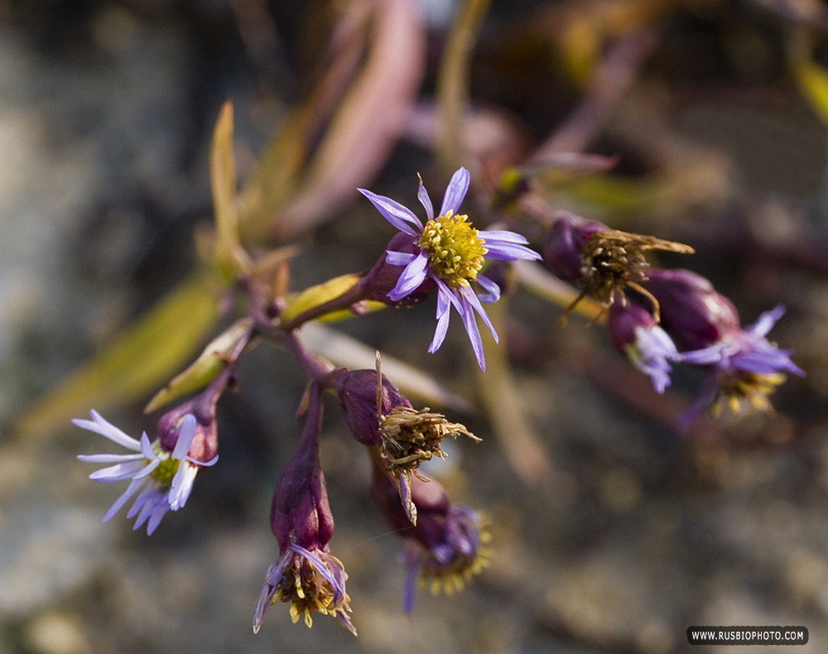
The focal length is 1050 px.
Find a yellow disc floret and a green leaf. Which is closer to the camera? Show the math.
Yellow disc floret: pixel (453, 249), depth ≈ 8.9 cm
Green leaf: pixel (131, 359), depth ≈ 13.7 cm
Depths: 8.9 < 13.7
Answer: yellow disc floret
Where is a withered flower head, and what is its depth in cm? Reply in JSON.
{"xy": [603, 258], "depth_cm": 9.3}
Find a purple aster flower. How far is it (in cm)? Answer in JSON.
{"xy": [305, 536], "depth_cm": 8.9}
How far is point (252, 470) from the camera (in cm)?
16.0
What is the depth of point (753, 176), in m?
0.182
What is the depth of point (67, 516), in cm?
15.3
